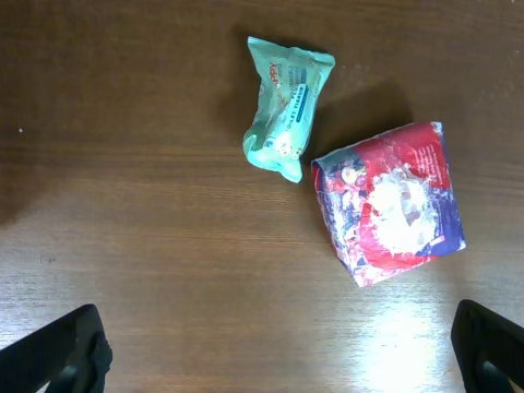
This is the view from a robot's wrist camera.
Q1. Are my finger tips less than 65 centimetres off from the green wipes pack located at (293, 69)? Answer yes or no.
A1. Yes.

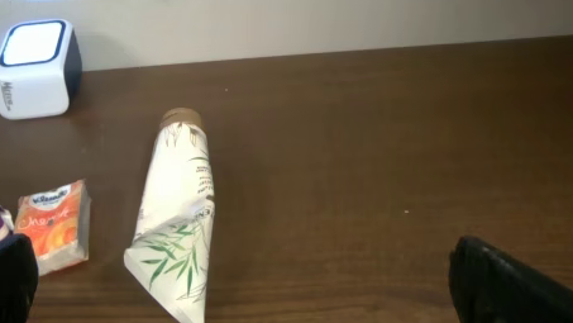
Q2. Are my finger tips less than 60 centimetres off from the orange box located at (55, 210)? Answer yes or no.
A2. Yes.

